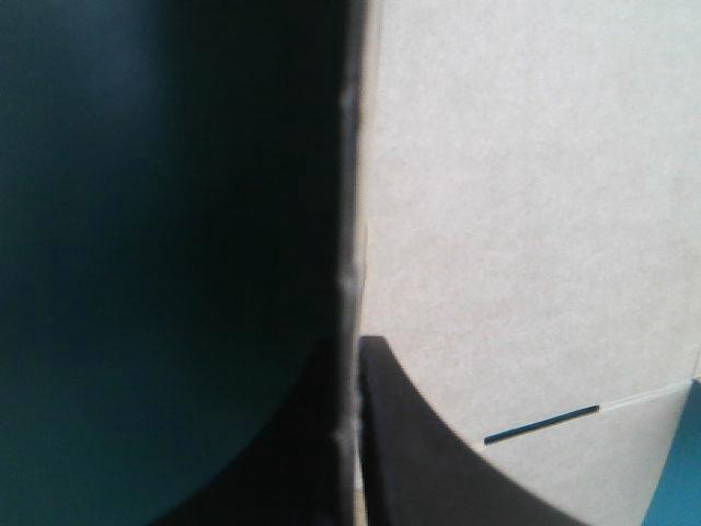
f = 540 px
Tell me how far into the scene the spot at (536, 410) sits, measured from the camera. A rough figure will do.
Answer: 22 centimeters
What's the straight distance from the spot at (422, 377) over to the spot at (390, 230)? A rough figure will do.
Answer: 6 centimeters
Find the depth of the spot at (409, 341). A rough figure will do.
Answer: 18 centimeters
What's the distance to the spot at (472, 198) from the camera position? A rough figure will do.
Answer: 17 centimeters
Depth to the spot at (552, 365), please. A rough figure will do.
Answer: 21 centimeters
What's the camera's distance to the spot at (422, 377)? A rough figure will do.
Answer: 19 centimeters
